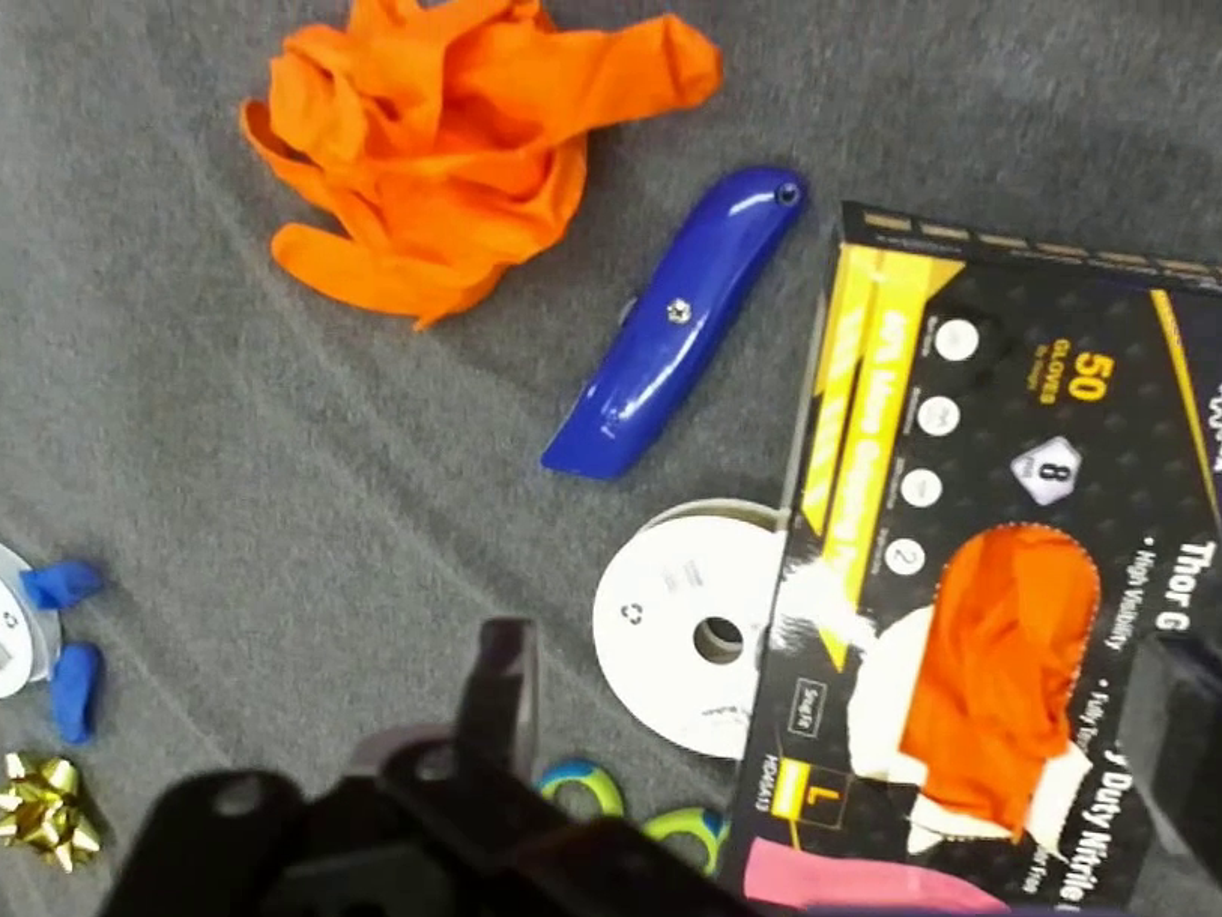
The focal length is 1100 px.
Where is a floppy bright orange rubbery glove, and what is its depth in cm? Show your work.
Pixel: (1016, 603)
Endpoints: (925, 656), (1071, 692)
Size in pixels = √((1071 - 925)² + (692 - 656)²) = 150 px
Actual size ≈ 4.3 cm
Distance from the camera = focal length × actual size / size in pixels = 1100 × 4.3 / 150 = 31.5 cm
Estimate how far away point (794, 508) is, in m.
0.321
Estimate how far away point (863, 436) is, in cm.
30.7
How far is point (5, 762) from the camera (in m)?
0.636
